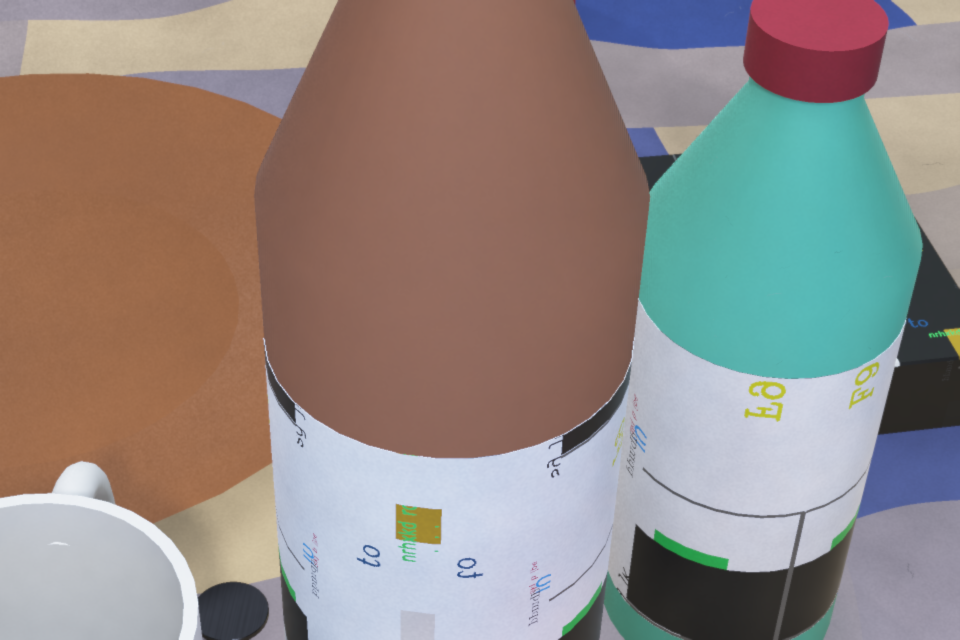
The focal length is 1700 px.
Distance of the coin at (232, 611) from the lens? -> 48.1 centimeters.
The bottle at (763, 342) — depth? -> 38.9 centimeters.
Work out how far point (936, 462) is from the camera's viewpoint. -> 53.8 centimeters.
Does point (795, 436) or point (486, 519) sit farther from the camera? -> Point (795, 436).
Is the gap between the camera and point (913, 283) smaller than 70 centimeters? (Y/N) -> Y.
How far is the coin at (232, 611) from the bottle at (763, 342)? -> 18.1 centimeters.
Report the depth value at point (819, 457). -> 41.5 centimeters.
